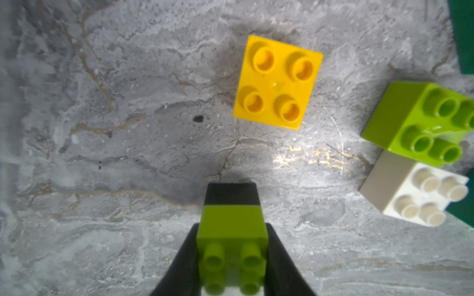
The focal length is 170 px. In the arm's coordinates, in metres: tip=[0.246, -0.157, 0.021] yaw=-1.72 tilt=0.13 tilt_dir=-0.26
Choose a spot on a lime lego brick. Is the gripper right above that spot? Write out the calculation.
Lime lego brick: at (232, 235)
Going straight down, the gripper lands at: (234, 235)
Error right in the image ~ 0.000 m
Error up in the image ~ 0.020 m
Image right, in the arm's axes = (cos(yaw), sin(yaw)) = (cos(-1.72), sin(-1.72)) = (-0.149, -0.989)
Image up, in the arm's axes = (-sin(yaw), cos(yaw)) = (0.989, -0.149)
Move = error right * image right + error up * image up = 0.000 * (-0.149, -0.989) + 0.020 * (0.989, -0.149) = (0.020, -0.003) m
Target = tip + move = (0.246, -0.157) + (0.020, -0.003) = (0.266, -0.160) m
Distance to move = sqrt(0.020**2 + (-0.003)**2) = 0.02022 m
Lined up (within 0.02 m)? 0.02022 >= 0.02, so no
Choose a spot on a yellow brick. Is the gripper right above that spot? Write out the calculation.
Yellow brick: at (280, 68)
Going straight down, the gripper lands at: (234, 235)
Error right in the image ~ 0.018 m
Error up in the image ~ 0.083 m
Image right, in the arm's axes = (cos(yaw), sin(yaw)) = (cos(-1.72), sin(-1.72)) = (-0.149, -0.989)
Image up, in the arm's axes = (-sin(yaw), cos(yaw)) = (0.989, -0.149)
Move = error right * image right + error up * image up = 0.018 * (-0.149, -0.989) + 0.083 * (0.989, -0.149) = (0.079, -0.030) m
Target = tip + move = (0.246, -0.157) + (0.079, -0.030) = (0.325, -0.187) m
Distance to move = sqrt(0.079**2 + (-0.030)**2) = 0.085 m
Lined up (within 0.02 m)? 0.085 >= 0.02, so no
